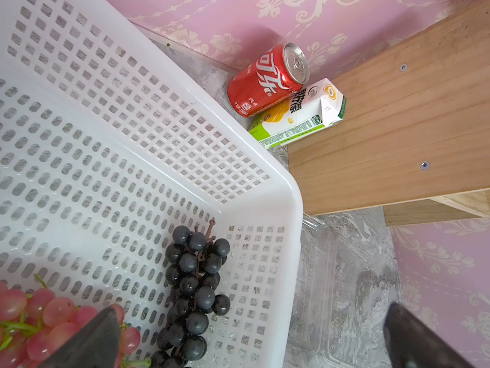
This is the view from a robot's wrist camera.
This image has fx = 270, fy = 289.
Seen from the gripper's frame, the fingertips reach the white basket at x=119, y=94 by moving 12 centimeters to the left, 3 centimeters up and 19 centimeters forward.
